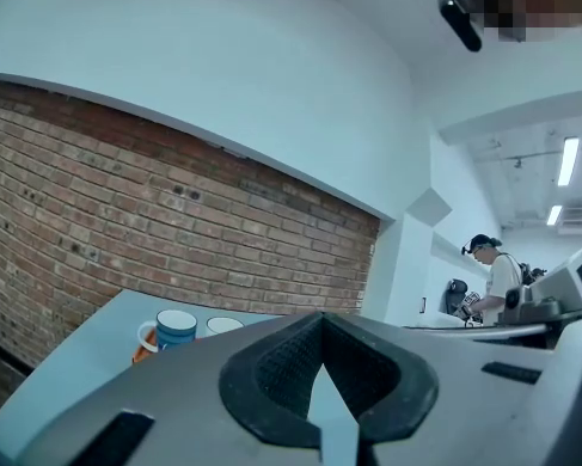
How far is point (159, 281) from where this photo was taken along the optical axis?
63.9cm

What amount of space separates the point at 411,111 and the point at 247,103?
1.295 m

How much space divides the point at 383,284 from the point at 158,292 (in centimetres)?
111.5

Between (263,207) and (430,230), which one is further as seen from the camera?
(430,230)

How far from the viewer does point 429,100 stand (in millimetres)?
957

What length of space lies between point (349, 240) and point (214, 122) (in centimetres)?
87.2

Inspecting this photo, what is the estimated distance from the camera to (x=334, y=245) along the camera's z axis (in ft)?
3.138

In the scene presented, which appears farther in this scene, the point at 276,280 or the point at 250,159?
the point at 276,280

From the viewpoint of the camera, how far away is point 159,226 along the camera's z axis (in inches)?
25.17

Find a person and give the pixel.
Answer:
(494, 282)

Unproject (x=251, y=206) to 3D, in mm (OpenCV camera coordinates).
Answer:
(-173, -116, 782)

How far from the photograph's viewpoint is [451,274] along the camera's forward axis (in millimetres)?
1651

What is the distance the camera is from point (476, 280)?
7.232ft

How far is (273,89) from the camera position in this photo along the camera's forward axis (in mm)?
656

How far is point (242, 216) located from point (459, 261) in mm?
2631

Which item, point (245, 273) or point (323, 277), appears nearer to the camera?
point (245, 273)

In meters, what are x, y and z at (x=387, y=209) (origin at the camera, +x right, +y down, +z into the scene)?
(0.552, -0.134, 0.936)

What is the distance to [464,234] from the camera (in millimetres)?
1502

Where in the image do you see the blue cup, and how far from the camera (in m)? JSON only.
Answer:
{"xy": [173, 330], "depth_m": 0.259}
